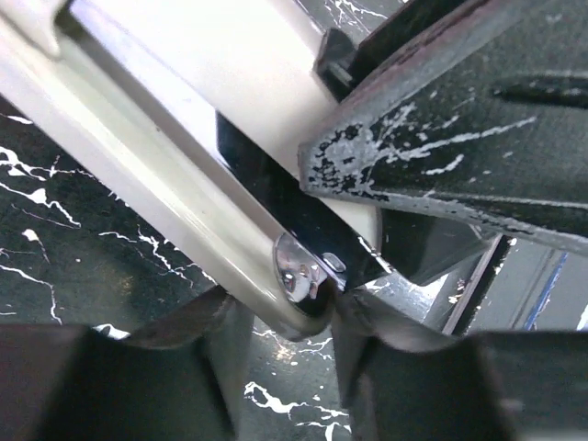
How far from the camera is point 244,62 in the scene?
6.7cm

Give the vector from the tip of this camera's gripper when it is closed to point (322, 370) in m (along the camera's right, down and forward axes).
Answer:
(0.021, 0.086, 0.106)

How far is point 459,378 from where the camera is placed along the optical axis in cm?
4.0

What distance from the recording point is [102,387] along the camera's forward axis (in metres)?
0.040

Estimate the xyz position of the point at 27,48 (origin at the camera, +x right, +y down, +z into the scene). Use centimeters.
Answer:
(-5.8, -3.8, 7.7)

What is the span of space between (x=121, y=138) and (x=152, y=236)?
13.5 centimetres

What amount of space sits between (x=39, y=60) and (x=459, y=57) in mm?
85

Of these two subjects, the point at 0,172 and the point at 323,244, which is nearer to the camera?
the point at 323,244

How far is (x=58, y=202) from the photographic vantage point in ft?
0.626

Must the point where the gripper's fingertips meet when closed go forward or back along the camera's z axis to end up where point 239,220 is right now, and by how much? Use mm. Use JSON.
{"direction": "back", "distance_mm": 54}

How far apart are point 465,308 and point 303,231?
10.32 inches

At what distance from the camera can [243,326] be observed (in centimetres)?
12.0

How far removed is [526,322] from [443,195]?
1.062 feet

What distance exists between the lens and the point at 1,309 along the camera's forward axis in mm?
187

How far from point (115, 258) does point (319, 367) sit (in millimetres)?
154

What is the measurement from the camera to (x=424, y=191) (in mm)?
65

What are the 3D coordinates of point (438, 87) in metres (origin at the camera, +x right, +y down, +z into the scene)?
(0.022, -0.021, 0.054)

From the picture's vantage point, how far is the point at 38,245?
7.47 inches

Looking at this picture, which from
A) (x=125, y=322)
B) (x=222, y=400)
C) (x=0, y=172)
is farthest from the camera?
(x=125, y=322)

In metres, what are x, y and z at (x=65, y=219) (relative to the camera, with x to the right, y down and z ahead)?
(-0.125, -0.003, 0.193)

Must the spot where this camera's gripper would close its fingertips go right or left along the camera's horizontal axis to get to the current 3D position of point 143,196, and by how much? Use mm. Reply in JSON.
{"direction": "left", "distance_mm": 35}

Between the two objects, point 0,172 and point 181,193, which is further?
point 0,172

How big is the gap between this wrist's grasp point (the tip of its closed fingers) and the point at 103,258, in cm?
11.8

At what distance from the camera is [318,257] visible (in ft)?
0.330

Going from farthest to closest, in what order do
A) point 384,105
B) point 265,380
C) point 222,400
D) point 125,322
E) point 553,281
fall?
1. point 553,281
2. point 265,380
3. point 125,322
4. point 222,400
5. point 384,105

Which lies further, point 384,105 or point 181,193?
point 181,193
